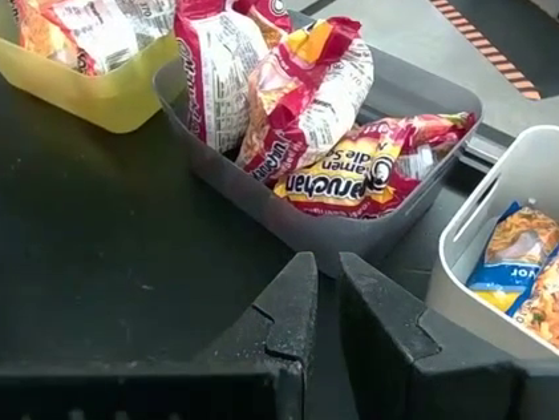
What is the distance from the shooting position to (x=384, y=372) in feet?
0.230

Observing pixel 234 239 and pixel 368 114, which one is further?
pixel 368 114

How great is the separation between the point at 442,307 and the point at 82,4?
315 millimetres

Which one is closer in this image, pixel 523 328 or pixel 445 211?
pixel 523 328

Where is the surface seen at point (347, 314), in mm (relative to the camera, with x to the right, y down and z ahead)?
(14, 22, 92)

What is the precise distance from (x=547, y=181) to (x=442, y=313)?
122mm

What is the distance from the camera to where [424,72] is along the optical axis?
29.5cm

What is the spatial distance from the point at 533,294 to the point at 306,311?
18.8cm

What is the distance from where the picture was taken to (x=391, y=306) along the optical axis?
7.5 cm

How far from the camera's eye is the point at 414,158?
267 millimetres

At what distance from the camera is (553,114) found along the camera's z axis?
1.615 metres

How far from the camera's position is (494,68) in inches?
71.11

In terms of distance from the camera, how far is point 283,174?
11.75 inches

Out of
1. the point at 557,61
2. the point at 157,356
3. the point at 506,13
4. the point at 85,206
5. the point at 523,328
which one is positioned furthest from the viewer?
the point at 506,13

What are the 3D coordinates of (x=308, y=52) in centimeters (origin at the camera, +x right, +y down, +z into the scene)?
(2.0, -10.5, 28.7)

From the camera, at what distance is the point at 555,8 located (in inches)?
81.89

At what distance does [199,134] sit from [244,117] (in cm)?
3.6

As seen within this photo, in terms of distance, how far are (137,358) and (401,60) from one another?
0.856ft

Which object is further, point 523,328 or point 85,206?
point 85,206

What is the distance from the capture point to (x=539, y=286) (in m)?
0.214

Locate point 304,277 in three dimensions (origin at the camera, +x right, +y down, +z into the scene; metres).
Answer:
(0.005, 0.014, 0.089)

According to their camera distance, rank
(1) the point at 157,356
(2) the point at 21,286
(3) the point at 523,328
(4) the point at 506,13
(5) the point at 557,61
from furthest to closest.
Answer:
(4) the point at 506,13
(5) the point at 557,61
(2) the point at 21,286
(1) the point at 157,356
(3) the point at 523,328

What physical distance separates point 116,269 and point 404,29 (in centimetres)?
206.0
